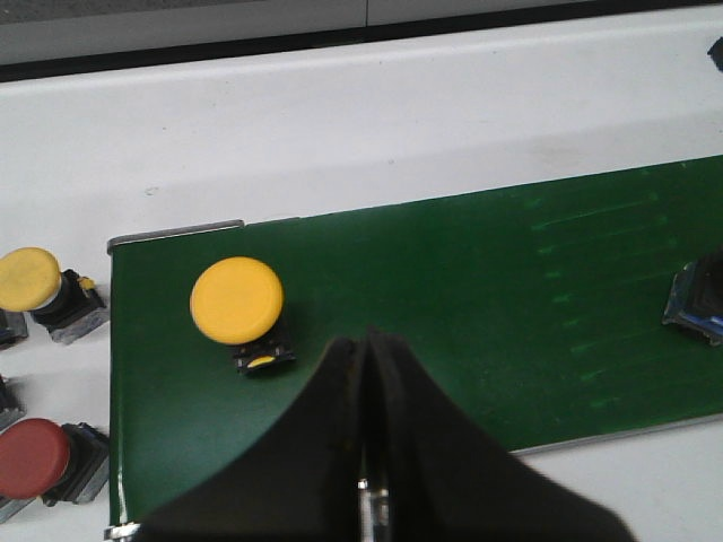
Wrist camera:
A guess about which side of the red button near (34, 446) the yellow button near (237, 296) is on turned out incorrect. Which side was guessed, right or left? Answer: left
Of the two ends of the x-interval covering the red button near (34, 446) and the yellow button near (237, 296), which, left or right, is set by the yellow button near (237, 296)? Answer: right
